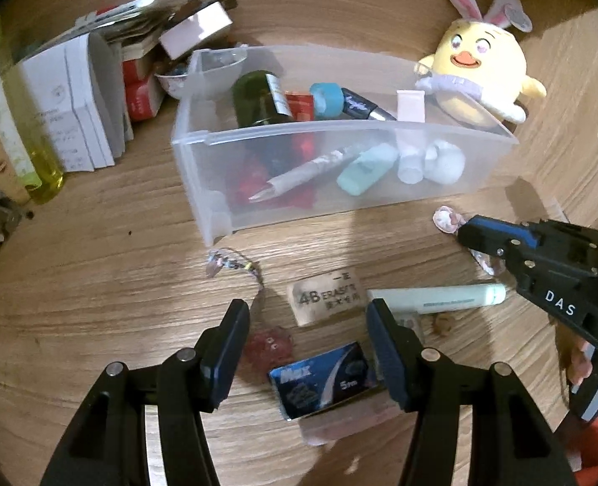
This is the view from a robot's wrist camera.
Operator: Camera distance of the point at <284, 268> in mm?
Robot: 152 millimetres
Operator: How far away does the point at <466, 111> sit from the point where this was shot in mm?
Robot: 197 millimetres
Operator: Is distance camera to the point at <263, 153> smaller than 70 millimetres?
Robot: no
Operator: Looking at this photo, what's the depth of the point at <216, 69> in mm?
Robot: 193 millimetres
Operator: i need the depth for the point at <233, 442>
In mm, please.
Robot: 95 millimetres
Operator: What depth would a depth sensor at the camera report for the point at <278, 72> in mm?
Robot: 213 millimetres
